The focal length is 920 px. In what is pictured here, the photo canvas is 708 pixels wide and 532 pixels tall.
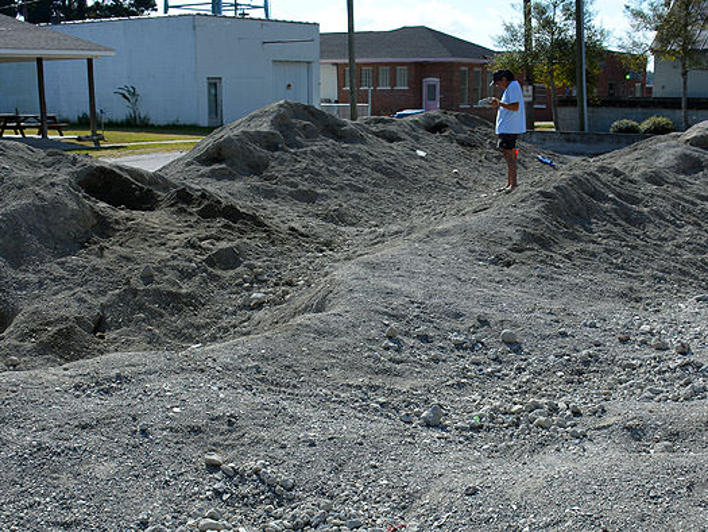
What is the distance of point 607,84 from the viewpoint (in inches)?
2108

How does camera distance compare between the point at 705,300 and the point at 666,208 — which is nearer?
the point at 705,300

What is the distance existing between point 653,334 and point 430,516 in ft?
11.6

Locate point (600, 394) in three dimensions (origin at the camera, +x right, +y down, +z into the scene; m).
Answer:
(1.56, 0.82, 5.88)

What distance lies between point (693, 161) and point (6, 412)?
1277cm

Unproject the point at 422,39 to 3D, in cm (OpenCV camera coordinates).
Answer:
(352, -1159, 4737)

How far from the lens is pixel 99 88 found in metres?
41.0

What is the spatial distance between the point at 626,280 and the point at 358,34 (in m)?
44.1

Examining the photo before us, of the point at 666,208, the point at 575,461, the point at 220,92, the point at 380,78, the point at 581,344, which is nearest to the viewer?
the point at 575,461

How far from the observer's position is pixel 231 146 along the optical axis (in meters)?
12.9

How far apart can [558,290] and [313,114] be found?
321 inches

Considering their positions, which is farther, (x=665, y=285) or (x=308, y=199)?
(x=308, y=199)

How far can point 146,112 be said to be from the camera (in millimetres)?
39820

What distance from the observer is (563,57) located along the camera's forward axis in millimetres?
32174

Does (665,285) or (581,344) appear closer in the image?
(581,344)

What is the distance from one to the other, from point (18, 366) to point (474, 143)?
12.9 meters

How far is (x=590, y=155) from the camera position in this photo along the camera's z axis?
2313 centimetres

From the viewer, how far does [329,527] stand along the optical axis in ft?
13.6

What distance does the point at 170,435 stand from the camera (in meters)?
4.69

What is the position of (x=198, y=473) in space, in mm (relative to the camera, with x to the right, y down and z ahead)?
(-752, 1004, 4445)

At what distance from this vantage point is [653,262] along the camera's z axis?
917cm

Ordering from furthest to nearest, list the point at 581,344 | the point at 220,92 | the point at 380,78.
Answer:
the point at 380,78
the point at 220,92
the point at 581,344

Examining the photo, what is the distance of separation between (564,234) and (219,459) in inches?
226
